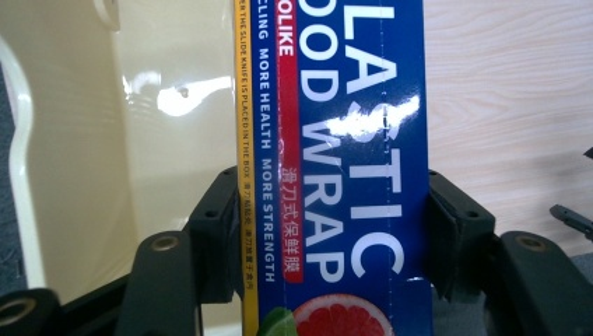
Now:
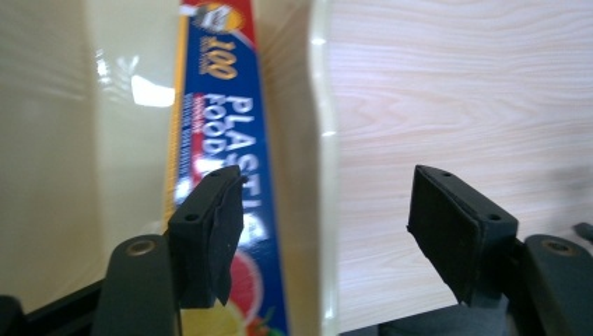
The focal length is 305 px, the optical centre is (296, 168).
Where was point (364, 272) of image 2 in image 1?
hidden
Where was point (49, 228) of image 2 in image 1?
[95, 214]
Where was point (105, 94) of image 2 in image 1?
[131, 114]
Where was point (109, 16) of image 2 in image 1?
[132, 57]
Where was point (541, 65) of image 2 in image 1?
[511, 63]
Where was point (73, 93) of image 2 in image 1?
[108, 118]
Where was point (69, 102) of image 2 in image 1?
[105, 125]
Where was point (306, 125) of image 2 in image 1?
hidden
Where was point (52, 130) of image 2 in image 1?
[94, 146]
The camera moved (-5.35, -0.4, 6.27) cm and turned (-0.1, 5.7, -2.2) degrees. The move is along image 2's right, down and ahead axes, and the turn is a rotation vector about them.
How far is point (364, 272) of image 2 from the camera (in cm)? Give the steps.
In image 1: hidden, so can't triangulate
Depth ≈ 34.8 cm
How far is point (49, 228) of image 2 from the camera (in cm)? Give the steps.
In image 1: (95, 214)
Lens distortion: small
Without the rotation = (95, 214) rotated by (0.1, -5.7, 2.2) degrees = (47, 208)
Shift in y = 208 - 228 = -20 px
Pixels from centre = 208 - 168 = 40 px
Depth = (focal length * move down - pixels from centre * move ahead) / shift = (305 * (-0.4) - 40 * 6.27) / (-20) = (-122 - 250.8) / (-20) = -372.8 / (-20) = 18.6 cm
